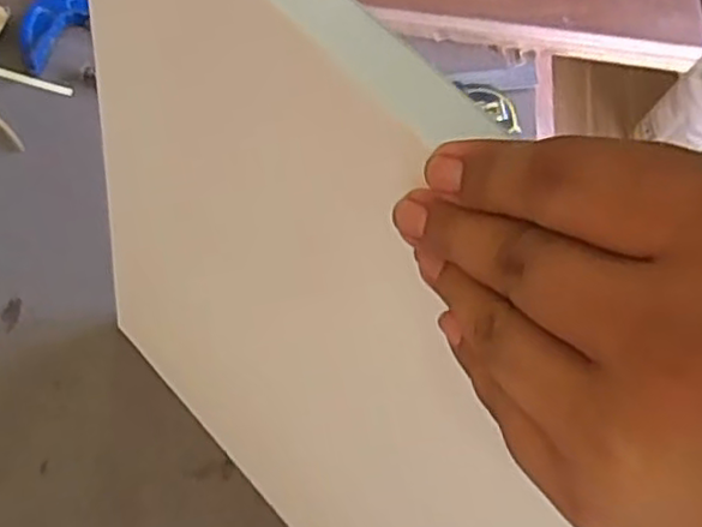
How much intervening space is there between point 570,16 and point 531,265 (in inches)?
27.75

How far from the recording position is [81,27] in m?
0.727

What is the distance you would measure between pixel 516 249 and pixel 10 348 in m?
0.517

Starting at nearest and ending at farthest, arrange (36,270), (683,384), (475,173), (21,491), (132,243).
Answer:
(683,384)
(475,173)
(132,243)
(21,491)
(36,270)

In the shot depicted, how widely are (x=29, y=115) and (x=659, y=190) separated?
0.658 metres

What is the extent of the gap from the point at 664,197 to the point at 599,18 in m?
0.729

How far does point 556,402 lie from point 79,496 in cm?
48.5

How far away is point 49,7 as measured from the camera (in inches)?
28.42

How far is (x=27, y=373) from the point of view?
0.571 m

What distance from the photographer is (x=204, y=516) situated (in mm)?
562

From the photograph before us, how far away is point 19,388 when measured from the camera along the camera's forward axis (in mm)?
564

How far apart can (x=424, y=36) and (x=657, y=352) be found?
708 mm

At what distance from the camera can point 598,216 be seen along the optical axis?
0.158 meters

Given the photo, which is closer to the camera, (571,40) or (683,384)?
(683,384)

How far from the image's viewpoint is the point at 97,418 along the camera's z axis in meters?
0.574

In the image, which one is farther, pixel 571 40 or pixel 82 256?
pixel 571 40

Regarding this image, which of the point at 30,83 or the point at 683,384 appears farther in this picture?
the point at 30,83

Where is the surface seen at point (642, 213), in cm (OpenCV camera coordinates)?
(5.4, -0.9, 15.1)

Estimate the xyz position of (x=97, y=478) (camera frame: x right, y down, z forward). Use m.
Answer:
(-0.199, 0.169, 0.554)

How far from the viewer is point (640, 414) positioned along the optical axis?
14.1cm

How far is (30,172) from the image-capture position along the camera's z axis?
663 mm

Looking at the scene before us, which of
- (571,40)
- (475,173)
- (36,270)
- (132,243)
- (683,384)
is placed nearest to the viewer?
(683,384)

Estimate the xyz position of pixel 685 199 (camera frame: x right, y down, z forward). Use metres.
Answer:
(0.059, -0.011, 0.147)
